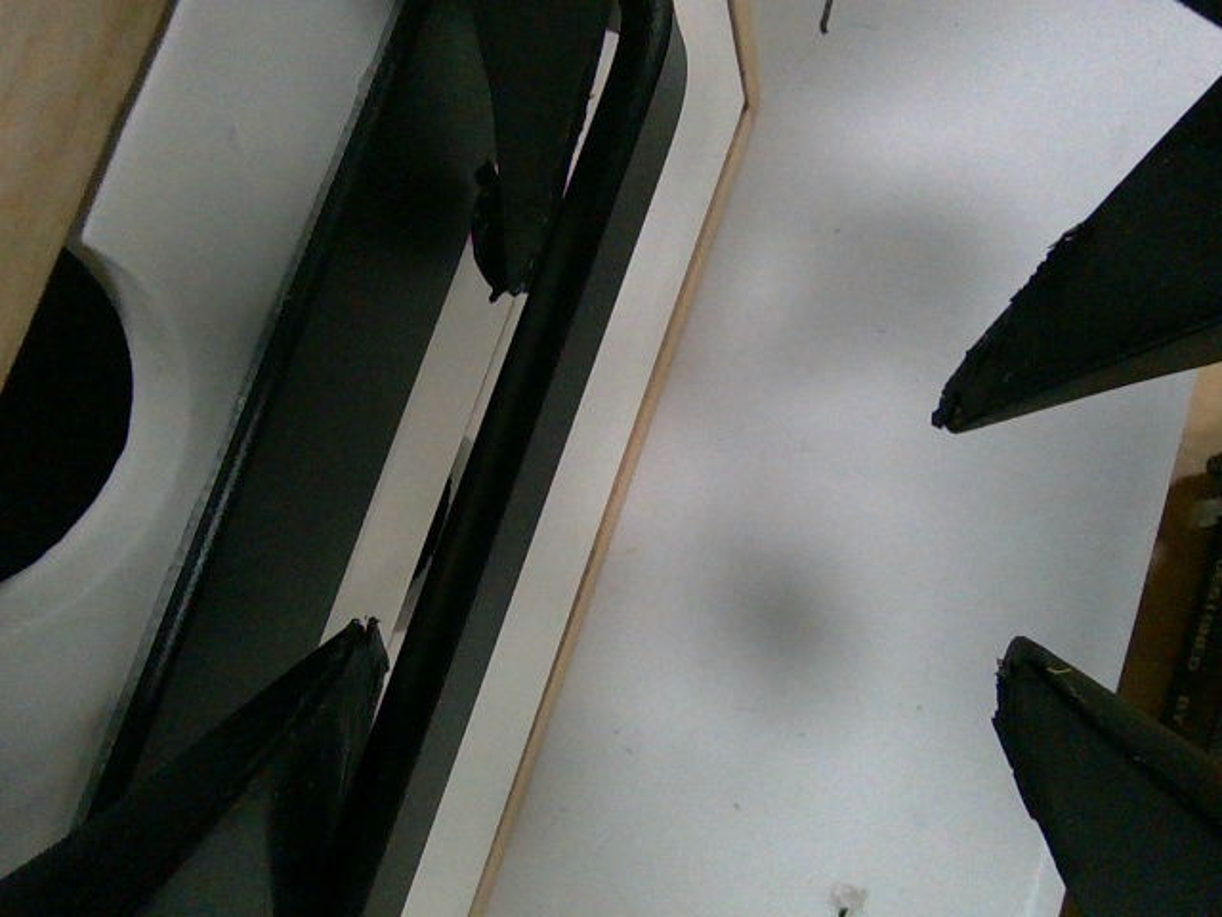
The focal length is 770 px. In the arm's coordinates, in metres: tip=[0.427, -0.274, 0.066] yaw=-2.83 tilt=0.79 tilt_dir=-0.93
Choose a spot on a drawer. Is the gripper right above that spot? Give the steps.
Drawer: at (251, 191)
Where the gripper would land: (776, 636)
Offset right in the picture: about -0.044 m
Offset up in the picture: about 0.051 m
Picture right, in the arm's axes = (cos(yaw), sin(yaw)) = (cos(-2.83), sin(-2.83)) = (-0.952, -0.307)
Picture up, in the arm's axes = (-sin(yaw), cos(yaw)) = (0.307, -0.952)
Move = offset right * picture right + offset up * picture up = -0.044 * (-0.952, -0.307) + 0.051 * (0.307, -0.952) = (0.058, -0.035) m
Goal = tip + move = (0.427, -0.274) + (0.058, -0.035) = (0.485, -0.309) m
Length of the move = sqrt(0.058^2 + (-0.035)^2) = 0.068 m
Lined up (within 0.02 m)? 0.068 >= 0.02, so no
